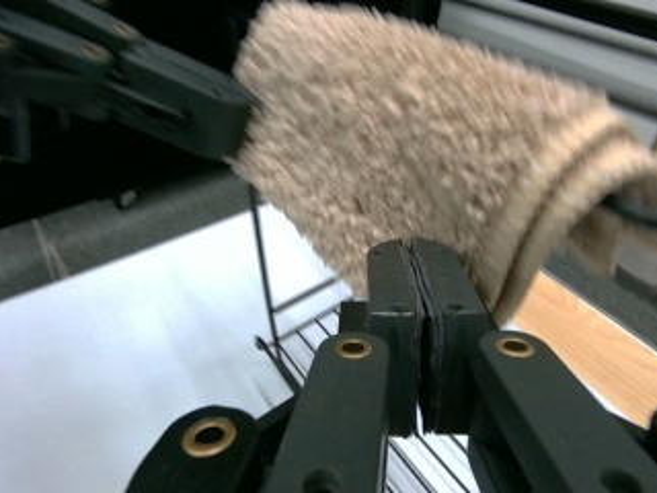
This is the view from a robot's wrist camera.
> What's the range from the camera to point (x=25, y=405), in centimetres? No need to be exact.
35
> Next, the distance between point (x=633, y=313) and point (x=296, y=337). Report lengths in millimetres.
1157
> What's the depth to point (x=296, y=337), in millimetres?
389
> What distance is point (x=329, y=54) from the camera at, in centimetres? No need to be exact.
14
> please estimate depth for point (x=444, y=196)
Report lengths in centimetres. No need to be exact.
12
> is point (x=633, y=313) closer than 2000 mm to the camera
yes
